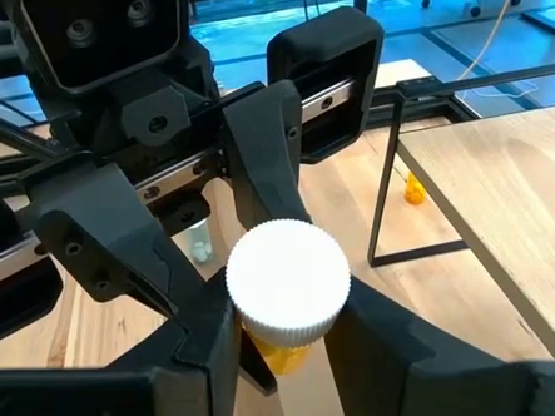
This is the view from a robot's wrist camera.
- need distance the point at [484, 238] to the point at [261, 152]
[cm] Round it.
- The distance of the point at [484, 238] from the point at [261, 152] is about 15 cm.
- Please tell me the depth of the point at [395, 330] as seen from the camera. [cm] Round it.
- The z-distance from the camera to the point at [395, 330] is 7 cm.
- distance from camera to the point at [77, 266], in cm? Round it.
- From where the picture was taken, the point at [77, 266] is about 12 cm away.
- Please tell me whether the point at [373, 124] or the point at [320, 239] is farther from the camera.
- Comparing the point at [373, 124] with the point at [320, 239], the object at greater depth is the point at [373, 124].
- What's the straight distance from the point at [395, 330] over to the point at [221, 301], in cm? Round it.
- A string stretched from the point at [395, 330] to the point at [221, 301] would measure 3 cm.
